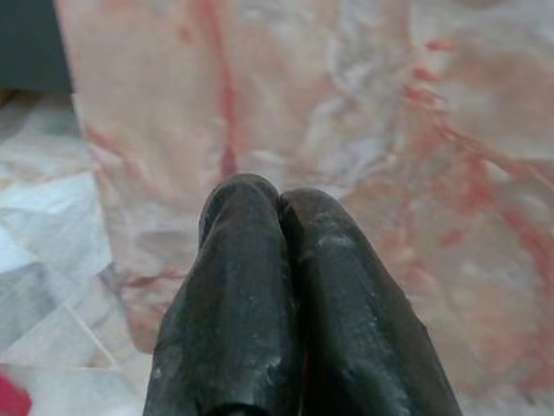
Q1. Does the point at x=500, y=315 appear deeper in the image than the point at x=417, y=56?
A1. Yep.

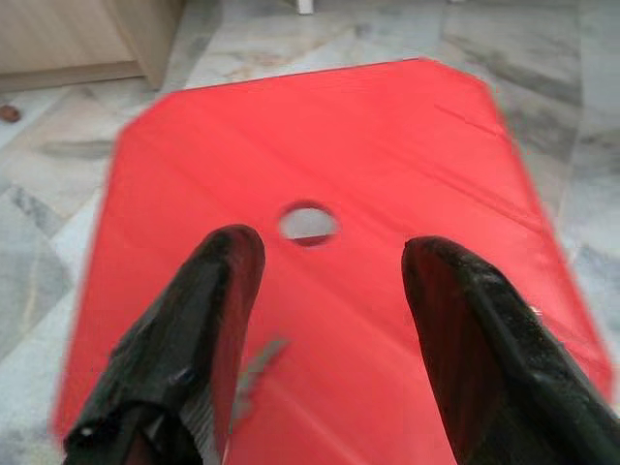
Q2. Does the point at x=95, y=144 appear deeper in the image than the point at x=489, y=301?
A2. Yep.

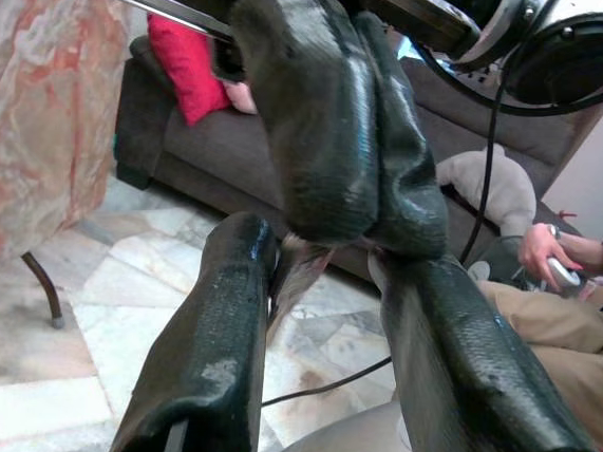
Q3. Does the point at x=407, y=402 appear deeper in the image than the point at x=5, y=253?
A3. Nope.

